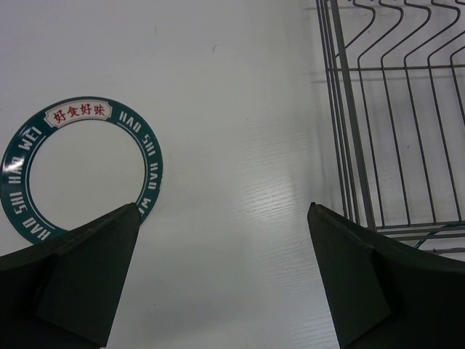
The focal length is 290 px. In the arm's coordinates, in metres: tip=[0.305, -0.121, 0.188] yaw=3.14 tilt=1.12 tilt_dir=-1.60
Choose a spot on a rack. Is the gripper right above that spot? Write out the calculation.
Rack: at (394, 52)
Where the gripper would land: (221, 230)
Gap right in the image ~ 0.234 m
Gap up in the image ~ 0.231 m
Image right, in the arm's axes = (cos(yaw), sin(yaw)) = (cos(3.14), sin(3.14)) = (-1.000, 0.002)
Image up, in the arm's axes = (-sin(yaw), cos(yaw)) = (-0.002, -1.000)
Move = gap right * image right + gap up * image up = 0.234 * (-1.000, 0.002) + 0.231 * (-0.002, -1.000) = (-0.234, -0.231) m
Target = tip + move = (0.305, -0.121) + (-0.234, -0.231) = (0.071, -0.352) m
Length of the move = sqrt((-0.234)**2 + (-0.231)**2) = 0.329 m
Lined up (within 0.02 m)? 0.329 >= 0.02, so no
